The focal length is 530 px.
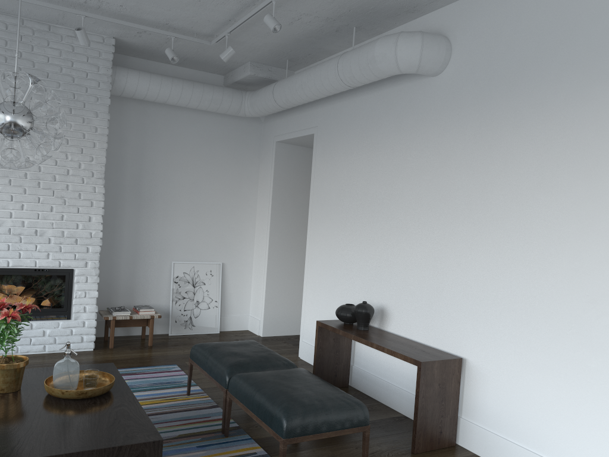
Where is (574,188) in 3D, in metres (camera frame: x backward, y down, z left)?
(-3.07, -0.23, -1.57)

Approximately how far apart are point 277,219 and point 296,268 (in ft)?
2.28

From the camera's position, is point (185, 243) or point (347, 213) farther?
point (185, 243)

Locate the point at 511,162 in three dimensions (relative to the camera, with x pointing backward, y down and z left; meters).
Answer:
(-3.46, -0.43, -1.36)

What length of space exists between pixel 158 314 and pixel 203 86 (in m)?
2.62

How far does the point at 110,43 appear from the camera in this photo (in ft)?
17.6

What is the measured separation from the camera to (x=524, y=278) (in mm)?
3334

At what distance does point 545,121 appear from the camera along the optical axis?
3258 millimetres

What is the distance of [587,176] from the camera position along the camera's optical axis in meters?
3.00

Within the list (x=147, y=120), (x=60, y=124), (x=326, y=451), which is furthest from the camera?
(x=147, y=120)

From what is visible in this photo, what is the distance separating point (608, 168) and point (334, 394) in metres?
2.02

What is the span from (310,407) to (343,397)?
10.5 inches

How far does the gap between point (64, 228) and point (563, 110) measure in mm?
4511

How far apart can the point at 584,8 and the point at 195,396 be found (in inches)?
151

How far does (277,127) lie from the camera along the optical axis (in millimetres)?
6520

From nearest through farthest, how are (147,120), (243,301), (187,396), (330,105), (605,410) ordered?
1. (605,410)
2. (187,396)
3. (330,105)
4. (147,120)
5. (243,301)

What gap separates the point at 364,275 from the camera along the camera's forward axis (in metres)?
4.79

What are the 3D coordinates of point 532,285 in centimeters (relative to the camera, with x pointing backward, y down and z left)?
(-328, 35, -142)

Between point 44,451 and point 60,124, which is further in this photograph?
point 60,124

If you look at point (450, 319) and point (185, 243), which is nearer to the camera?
point (450, 319)

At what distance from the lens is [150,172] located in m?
6.22

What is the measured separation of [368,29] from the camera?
4.68 m

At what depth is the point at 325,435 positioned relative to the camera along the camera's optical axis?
2.97 meters
